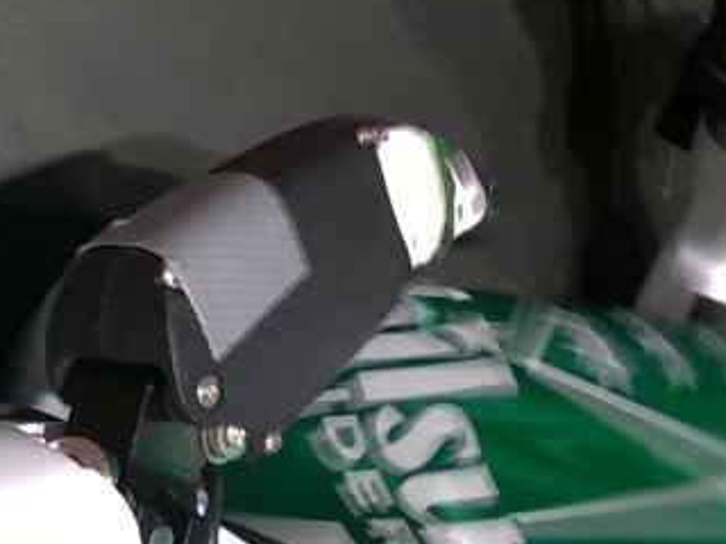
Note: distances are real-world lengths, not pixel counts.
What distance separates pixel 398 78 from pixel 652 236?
174mm

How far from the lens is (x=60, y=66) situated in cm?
16.8

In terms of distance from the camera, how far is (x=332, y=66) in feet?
0.726

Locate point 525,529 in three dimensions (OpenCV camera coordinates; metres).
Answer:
(0.021, 0.033, 0.114)

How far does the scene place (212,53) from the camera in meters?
0.194

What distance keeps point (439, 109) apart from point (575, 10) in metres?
0.079

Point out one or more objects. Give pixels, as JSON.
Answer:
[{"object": "can", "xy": [627, 477]}]

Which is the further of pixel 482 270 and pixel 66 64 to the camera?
pixel 482 270

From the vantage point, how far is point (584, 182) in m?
0.322

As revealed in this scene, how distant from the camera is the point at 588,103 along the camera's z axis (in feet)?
1.038

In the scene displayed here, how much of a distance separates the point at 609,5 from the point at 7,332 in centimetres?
23.8

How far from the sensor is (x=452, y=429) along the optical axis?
4.65 inches

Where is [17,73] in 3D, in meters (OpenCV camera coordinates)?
(-0.063, -0.036, 0.162)

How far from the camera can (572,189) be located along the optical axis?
31.7 centimetres

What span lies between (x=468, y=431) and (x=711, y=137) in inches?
7.54

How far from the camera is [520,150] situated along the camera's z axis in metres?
0.289
